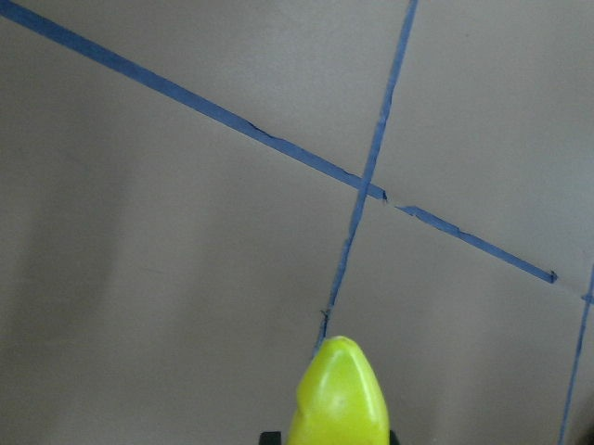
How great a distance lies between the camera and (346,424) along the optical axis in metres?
0.124

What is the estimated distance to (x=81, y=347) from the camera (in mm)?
259

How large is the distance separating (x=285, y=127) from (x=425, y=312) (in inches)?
8.64

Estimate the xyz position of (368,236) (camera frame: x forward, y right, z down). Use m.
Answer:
(0.368, 0.060, 0.010)

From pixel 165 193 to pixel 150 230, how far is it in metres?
0.026

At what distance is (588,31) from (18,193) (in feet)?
2.100

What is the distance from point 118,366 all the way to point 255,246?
11.8cm

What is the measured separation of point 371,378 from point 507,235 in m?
0.390

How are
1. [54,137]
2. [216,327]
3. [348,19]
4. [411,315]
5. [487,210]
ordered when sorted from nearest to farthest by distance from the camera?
[54,137] < [216,327] < [348,19] < [411,315] < [487,210]

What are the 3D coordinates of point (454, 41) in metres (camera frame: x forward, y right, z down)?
(0.412, 0.150, -0.176)

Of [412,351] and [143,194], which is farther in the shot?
[412,351]

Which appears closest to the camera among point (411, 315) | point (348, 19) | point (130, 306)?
point (130, 306)

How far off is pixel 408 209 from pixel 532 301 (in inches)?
8.75

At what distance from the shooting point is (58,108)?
0.248m

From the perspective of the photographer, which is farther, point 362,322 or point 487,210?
point 487,210

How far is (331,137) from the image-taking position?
0.345 m

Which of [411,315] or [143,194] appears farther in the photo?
[411,315]

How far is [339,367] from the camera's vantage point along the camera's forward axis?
13.3 cm

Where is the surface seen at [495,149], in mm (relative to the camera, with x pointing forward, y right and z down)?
(450, 206, -78)

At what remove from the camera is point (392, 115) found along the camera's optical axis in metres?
0.376

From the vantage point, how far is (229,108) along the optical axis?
0.301 metres

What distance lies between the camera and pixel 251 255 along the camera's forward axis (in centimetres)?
31.3

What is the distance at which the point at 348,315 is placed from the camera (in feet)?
1.181
